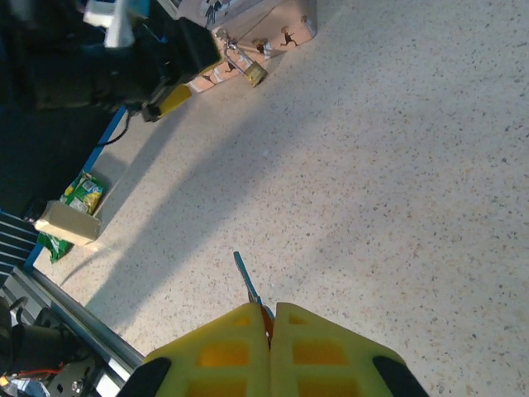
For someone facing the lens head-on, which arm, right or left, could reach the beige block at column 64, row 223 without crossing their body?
right

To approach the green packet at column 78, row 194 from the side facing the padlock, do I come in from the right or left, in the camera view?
right

